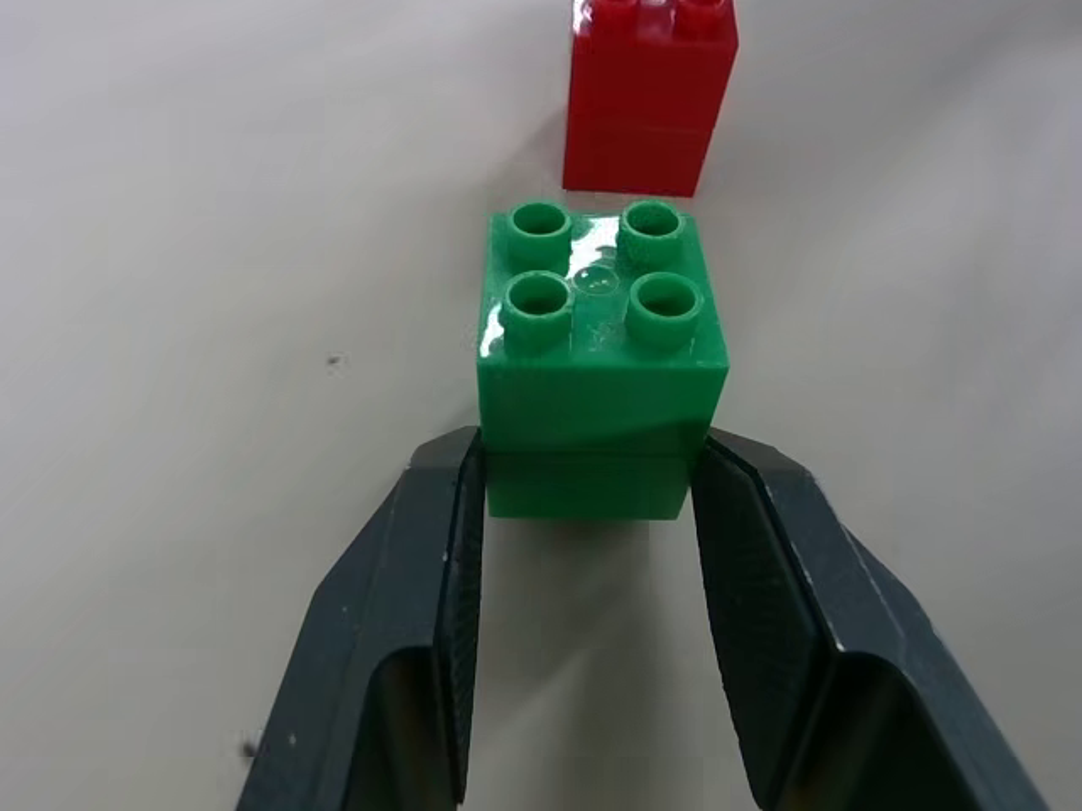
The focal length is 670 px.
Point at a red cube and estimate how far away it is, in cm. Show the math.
Pixel: (648, 102)
Edge pixels: (569, 91), (723, 100)
Size in pixels = sqrt((723 - 569)**2 + (100 - 91)**2) = 154 px
Real size ~ 3.4 cm
Distance = focal length * real size / size in pixels = 670 * 3.4 / 154 = 14.8 cm
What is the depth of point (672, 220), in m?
0.100
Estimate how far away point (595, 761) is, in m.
0.096
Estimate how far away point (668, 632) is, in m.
0.103
